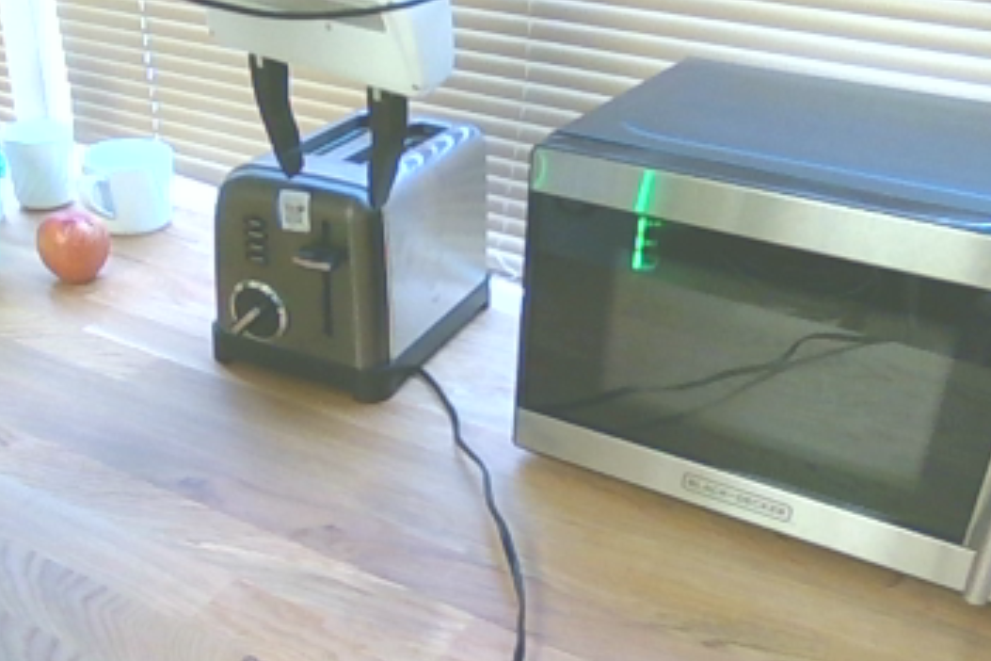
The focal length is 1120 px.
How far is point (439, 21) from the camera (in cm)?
69.7
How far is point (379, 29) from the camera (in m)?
0.710
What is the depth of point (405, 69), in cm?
71.4
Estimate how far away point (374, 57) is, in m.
0.725
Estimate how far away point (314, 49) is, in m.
0.754
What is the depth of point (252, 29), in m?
0.780
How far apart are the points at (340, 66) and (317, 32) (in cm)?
2.6
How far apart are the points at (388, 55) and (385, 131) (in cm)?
6.0
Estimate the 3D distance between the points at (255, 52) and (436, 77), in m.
0.162
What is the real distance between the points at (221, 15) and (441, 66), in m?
0.183
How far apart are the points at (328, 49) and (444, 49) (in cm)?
8.5
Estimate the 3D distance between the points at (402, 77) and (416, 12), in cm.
4.9
